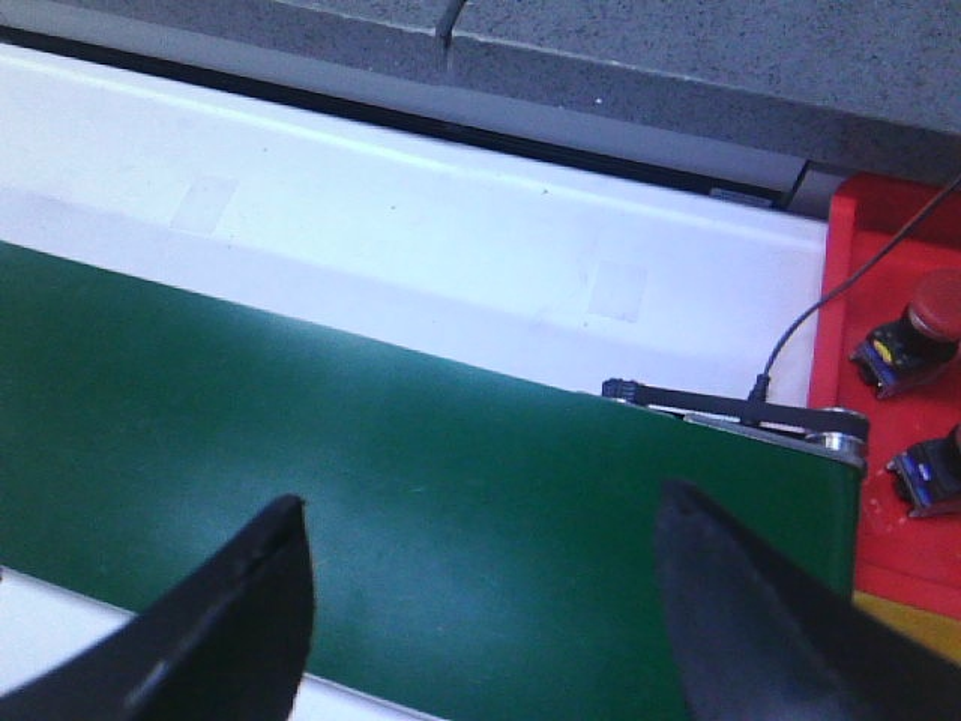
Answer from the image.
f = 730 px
Q1. Determine if the end effector, advanced 40cm along its pointing direction, would still be short of the red tray at pixel (909, 559). Answer yes or no.
A1. no

Q2. Is the red tray at pixel (909, 559) located at the right of the gripper, in this picture? Answer yes or no.
A2. yes

Q3. What distance along the pointing axis separates the jaws from the green conveyor belt at pixel (482, 502)? (in centimeters)
A3. 17.5cm

Q4. State the up/down offset of the red tray at pixel (909, 559) from the gripper's pointing line in the gripper's frame. (in centimeters)
A4. 15.4cm down

